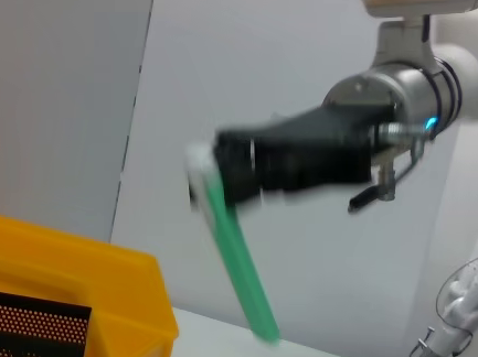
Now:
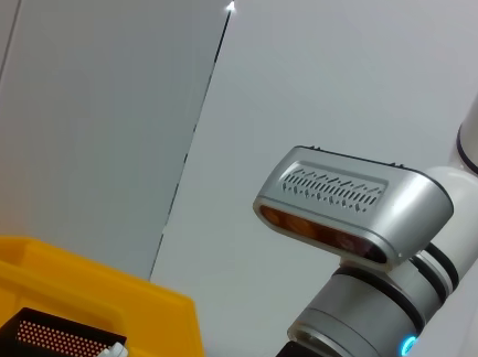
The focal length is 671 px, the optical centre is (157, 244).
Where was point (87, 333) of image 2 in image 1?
[51, 308]
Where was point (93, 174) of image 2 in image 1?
[39, 138]
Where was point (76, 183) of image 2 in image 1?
[23, 149]
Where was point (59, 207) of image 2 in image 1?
[7, 177]
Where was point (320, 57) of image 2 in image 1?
out of view
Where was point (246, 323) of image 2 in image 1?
[212, 269]
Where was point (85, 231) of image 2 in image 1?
[39, 198]
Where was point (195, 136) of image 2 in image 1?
[141, 85]
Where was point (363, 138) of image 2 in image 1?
[309, 71]
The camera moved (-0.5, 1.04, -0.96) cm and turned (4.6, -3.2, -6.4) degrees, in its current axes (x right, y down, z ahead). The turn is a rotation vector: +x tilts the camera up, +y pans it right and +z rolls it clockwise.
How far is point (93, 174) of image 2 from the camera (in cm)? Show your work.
Match in image 1: (39, 138)
Lens distortion: small
Corrected for the turn = (39, 138) rotated by (-4.6, 3.2, 6.4) degrees = (88, 183)
Shift in y = 183 - 174 = 9 px, too small to triangulate
Estimated depth ≈ 72.7 cm
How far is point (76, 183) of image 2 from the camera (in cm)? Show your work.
Match in image 1: (23, 149)
Lens distortion: small
Corrected for the turn = (23, 149) rotated by (-4.6, 3.2, 6.4) degrees = (71, 192)
Shift in y = 192 - 183 = 9 px, too small to triangulate
Estimated depth ≈ 70.4 cm
